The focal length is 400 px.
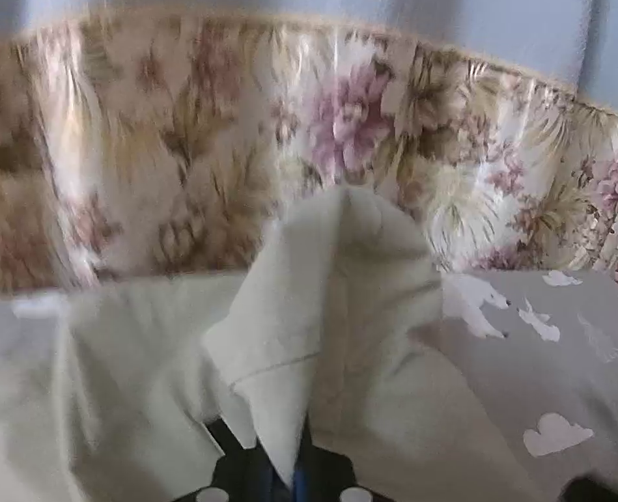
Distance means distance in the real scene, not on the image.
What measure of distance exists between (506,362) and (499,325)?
0.177 feet

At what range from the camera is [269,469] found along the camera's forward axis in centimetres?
8.4

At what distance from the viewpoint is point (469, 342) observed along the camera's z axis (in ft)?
1.107

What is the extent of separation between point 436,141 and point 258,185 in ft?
0.794

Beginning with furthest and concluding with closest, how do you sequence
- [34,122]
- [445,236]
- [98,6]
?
1. [445,236]
2. [34,122]
3. [98,6]

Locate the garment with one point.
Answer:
(344, 305)

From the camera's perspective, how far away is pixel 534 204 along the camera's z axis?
1.577 feet

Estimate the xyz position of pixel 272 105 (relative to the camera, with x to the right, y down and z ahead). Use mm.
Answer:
(-37, -160, 417)

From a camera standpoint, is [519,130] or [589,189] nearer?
[519,130]

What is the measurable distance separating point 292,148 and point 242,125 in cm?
6.0

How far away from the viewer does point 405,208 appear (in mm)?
559

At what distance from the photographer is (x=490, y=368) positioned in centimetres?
31.0

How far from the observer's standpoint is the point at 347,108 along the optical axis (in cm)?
38.1

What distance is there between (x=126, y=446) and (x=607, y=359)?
0.453 m

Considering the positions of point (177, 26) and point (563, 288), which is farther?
point (563, 288)

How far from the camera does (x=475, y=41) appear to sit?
41.9 cm

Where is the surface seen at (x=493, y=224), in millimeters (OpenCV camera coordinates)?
(256, -43, 517)

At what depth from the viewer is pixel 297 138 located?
0.428 metres
